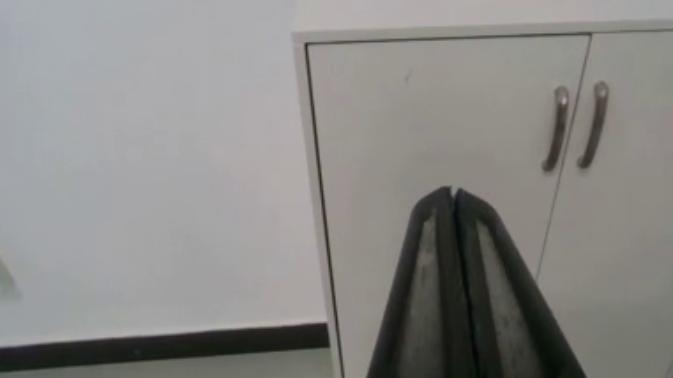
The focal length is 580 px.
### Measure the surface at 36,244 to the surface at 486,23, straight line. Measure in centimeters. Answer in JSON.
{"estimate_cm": 80.7}

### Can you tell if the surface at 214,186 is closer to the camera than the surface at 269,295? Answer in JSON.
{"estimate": true}

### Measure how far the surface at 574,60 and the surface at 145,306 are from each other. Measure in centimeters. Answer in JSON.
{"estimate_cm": 85.2}

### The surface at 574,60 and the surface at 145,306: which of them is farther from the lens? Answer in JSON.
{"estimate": "surface at 145,306"}

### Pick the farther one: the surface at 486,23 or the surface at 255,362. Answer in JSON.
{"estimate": "surface at 255,362"}

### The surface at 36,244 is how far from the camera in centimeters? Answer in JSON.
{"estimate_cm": 96.8}

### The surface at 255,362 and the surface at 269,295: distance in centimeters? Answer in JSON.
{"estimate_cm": 15.6}

